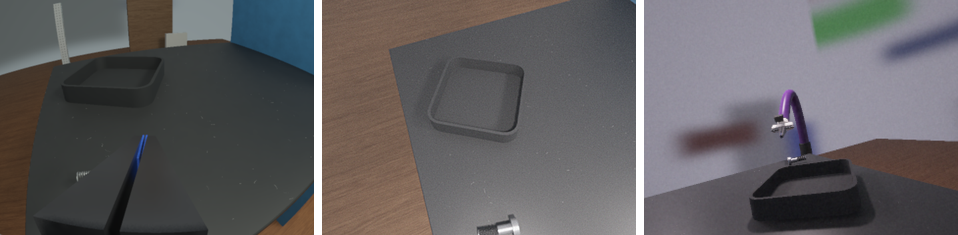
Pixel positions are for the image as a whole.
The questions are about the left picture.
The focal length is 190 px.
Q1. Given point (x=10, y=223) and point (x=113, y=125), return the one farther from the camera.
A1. Of the pair point (x=10, y=223) and point (x=113, y=125), the one farther out is point (x=10, y=223).

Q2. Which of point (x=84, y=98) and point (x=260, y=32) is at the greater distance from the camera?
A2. Of point (x=84, y=98) and point (x=260, y=32), the one with the larger depth is point (x=260, y=32).

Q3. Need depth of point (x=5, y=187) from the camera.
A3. From where the picture was taken, point (x=5, y=187) is about 117.5 centimeters away.

